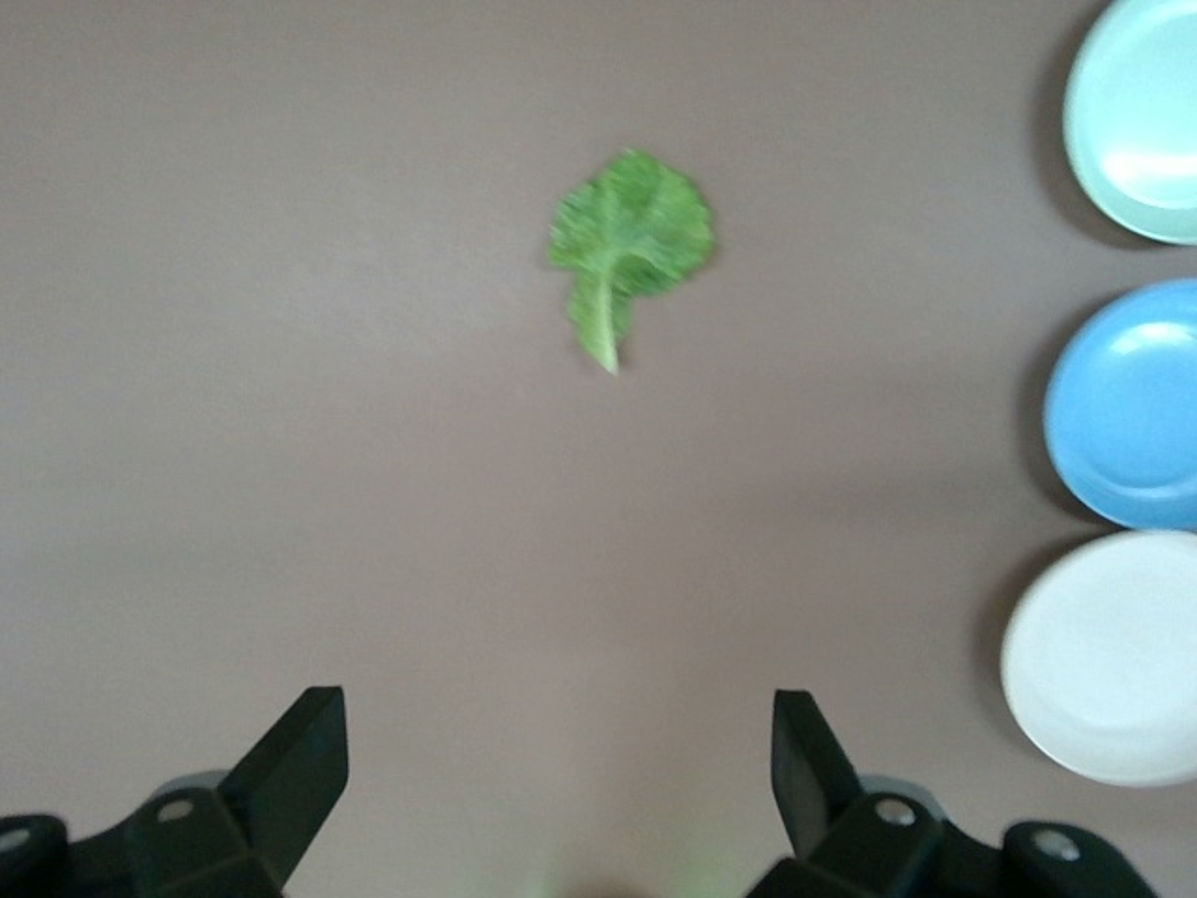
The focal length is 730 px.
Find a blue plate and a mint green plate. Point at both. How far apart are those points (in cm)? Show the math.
Blue plate: at (1119, 410), depth ≈ 58.2 cm
Mint green plate: at (1132, 85), depth ≈ 53.7 cm
Difference in the image plane ≈ 24.1 cm
Depth difference = 58.2 - 53.7 = 4.5 cm
Total distance = √(difference in the image plane² + depth difference²) = √(24.1² + 4.5²) = 24.5 cm
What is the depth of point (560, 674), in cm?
66.8
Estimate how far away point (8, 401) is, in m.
0.655
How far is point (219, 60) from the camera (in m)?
0.588
